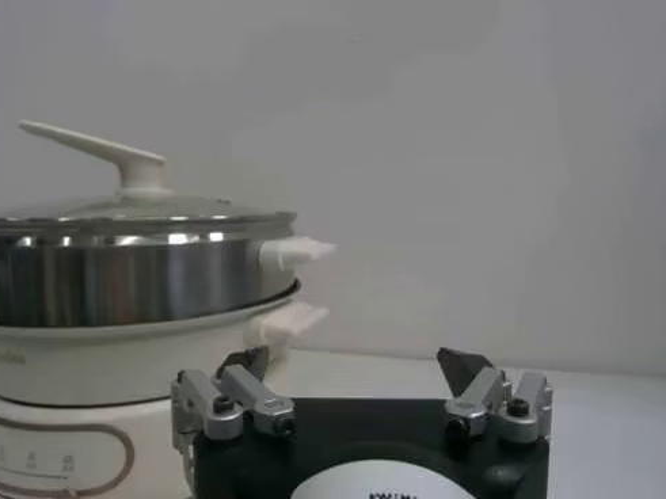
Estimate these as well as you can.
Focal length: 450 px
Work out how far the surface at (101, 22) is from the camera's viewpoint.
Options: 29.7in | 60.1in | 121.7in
29.7in
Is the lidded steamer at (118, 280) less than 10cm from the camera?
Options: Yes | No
No
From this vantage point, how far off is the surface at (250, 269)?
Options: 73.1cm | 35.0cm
35.0cm
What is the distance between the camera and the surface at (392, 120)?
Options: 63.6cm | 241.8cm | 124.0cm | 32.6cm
63.6cm
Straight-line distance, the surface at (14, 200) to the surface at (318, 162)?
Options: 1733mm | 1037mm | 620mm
620mm
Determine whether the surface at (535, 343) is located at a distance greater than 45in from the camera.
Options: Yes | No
No
